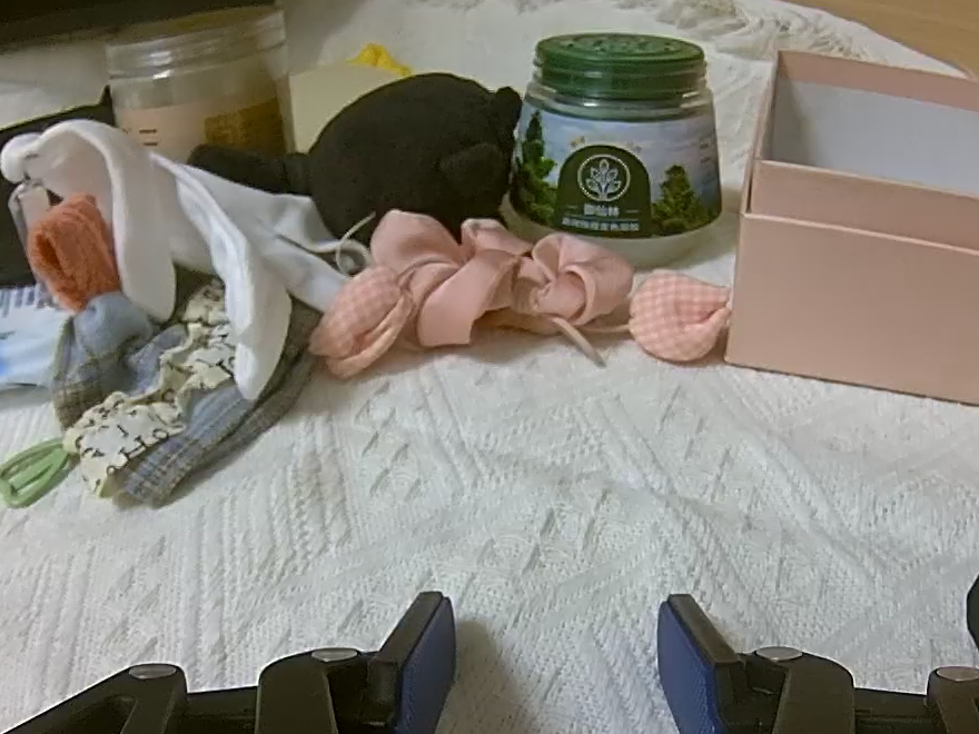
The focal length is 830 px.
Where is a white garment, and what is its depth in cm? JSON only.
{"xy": [183, 241], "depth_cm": 23.1}
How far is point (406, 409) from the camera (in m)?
0.236
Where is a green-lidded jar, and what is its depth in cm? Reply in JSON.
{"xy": [616, 141], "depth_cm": 28.6}
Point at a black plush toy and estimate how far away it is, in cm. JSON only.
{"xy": [415, 149], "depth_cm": 28.2}
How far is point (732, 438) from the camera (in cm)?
22.6
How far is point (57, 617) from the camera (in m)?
0.164
